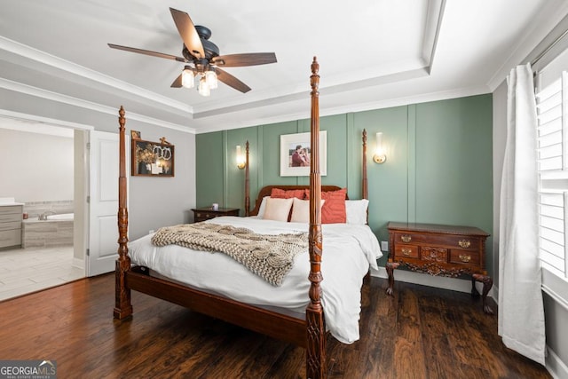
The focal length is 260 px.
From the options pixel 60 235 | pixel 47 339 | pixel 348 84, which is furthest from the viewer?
pixel 60 235

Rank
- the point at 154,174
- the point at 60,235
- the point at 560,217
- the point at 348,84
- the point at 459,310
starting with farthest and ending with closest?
the point at 60,235 > the point at 154,174 > the point at 348,84 > the point at 459,310 > the point at 560,217

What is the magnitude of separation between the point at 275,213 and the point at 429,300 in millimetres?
2015

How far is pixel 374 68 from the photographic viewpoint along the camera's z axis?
285cm

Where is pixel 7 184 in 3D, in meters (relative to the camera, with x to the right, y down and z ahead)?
(-5.71, -0.11, 5.31)

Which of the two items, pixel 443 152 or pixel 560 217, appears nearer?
pixel 560 217

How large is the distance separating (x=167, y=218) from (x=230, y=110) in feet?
7.49

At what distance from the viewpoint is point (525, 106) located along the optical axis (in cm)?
186

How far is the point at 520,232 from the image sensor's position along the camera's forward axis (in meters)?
1.84

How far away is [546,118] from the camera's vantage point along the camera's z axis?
1.83 m

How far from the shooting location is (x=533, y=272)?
70.5 inches

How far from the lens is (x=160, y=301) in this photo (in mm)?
2713

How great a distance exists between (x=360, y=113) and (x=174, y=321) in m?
3.33

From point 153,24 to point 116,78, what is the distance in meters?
1.40

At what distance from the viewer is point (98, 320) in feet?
7.58

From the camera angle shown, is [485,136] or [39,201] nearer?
[485,136]

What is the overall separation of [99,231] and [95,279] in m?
0.65

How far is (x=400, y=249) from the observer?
2.85m

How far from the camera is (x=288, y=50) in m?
2.50

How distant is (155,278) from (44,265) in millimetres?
3105

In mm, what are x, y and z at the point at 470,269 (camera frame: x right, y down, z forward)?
(1867, 798, 2566)

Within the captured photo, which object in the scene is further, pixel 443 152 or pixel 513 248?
pixel 443 152

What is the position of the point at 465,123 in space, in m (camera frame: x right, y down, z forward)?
(2.15, -0.78, 3.04)
